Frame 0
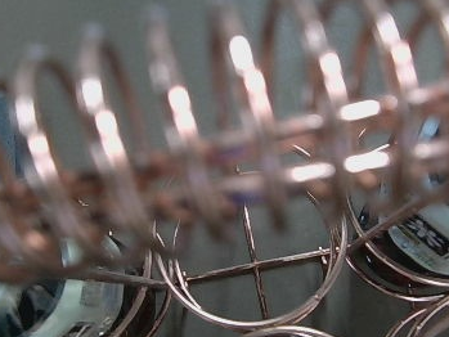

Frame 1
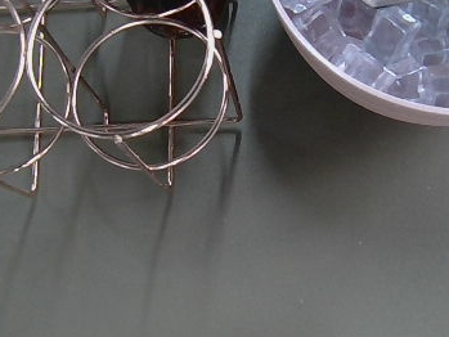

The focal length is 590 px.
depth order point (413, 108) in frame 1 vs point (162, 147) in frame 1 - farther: Point (162, 147) in frame 1
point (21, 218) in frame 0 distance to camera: 0.11 m
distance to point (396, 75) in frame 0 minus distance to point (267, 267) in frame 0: -0.25 m
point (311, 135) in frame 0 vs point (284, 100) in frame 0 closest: Point (311, 135) in frame 0
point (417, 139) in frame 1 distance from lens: 0.37 m
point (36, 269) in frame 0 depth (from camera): 0.11 m
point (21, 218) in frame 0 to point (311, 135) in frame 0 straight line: 0.06 m
